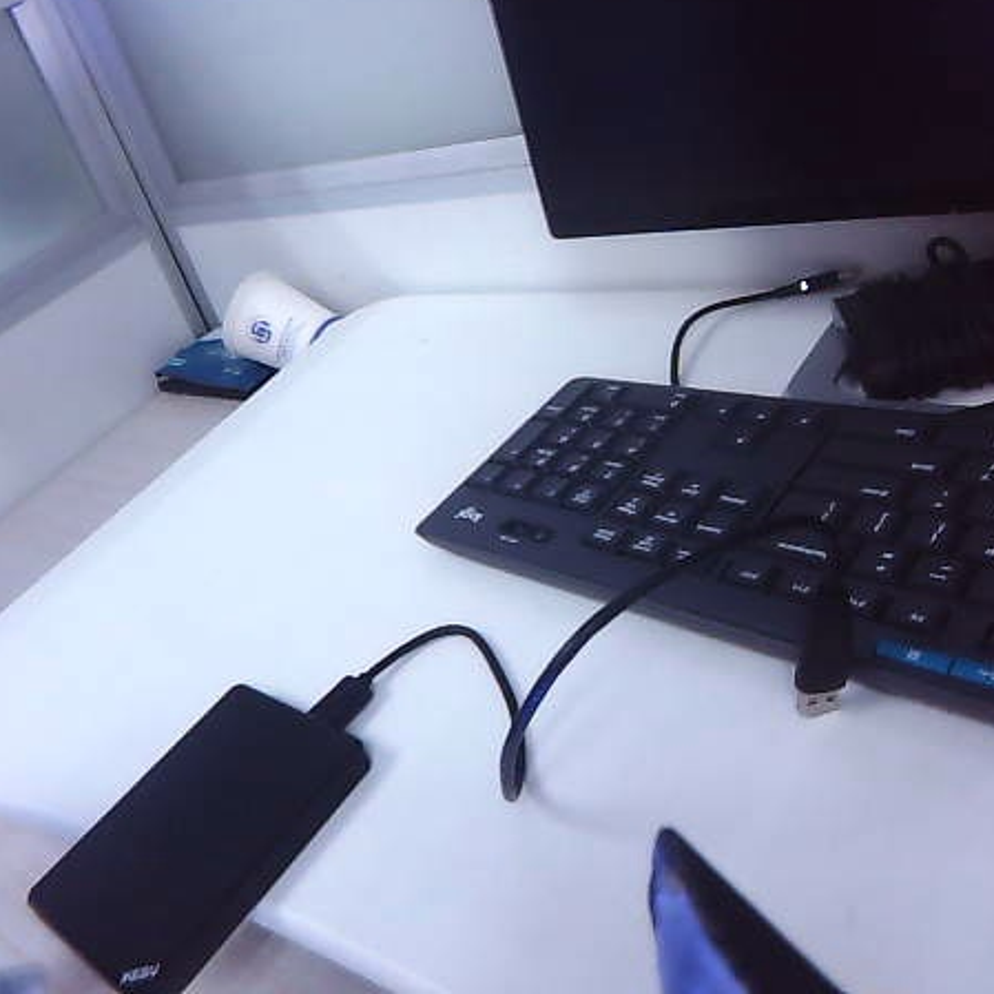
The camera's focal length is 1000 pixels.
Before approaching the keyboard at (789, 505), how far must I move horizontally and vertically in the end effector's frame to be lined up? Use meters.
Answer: Right: 0.173 m; down: 0.142 m.
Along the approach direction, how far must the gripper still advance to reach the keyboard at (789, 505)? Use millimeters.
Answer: About 271 mm.
